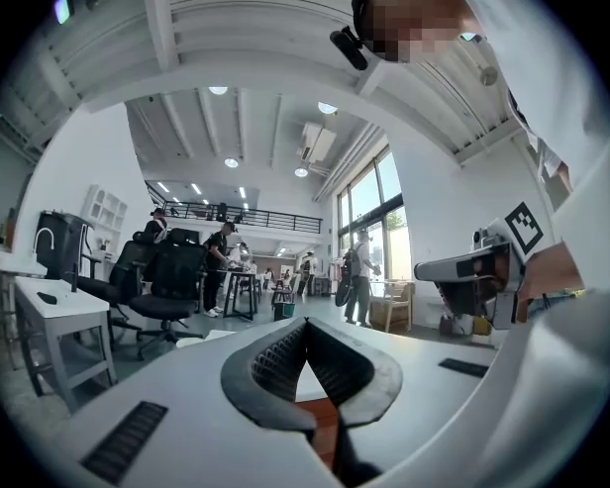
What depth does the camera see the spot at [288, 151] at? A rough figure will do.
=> Somewhere near 6.2 meters.
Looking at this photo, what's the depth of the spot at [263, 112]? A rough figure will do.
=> Roughly 4.3 meters from the viewpoint.
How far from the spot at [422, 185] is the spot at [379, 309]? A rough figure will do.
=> They're about 2.6 meters apart.
